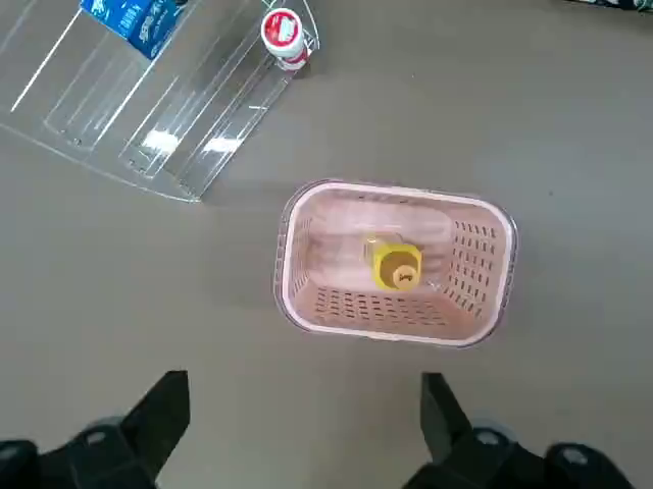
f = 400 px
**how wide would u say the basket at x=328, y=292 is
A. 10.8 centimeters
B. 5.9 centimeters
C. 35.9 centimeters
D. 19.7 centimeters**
D. 19.7 centimeters

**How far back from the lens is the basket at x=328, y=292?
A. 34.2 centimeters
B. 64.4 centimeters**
B. 64.4 centimeters

